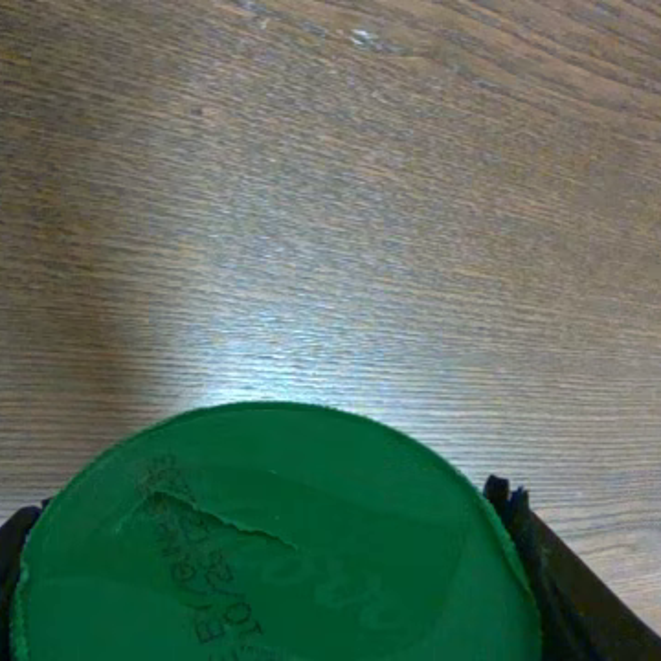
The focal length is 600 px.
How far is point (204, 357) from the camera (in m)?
0.160
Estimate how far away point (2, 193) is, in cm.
12.9
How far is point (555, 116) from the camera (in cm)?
18.2
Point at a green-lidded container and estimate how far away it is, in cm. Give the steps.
Location: (276, 533)
Endpoints: (32, 531), (505, 531)
Apparent size = 505 - 32 = 473 px
Actual size ≈ 6.0 cm
Distance from the camera = focal length · actual size / apparent size = 600 · 6.0 / 473 = 7.6 cm
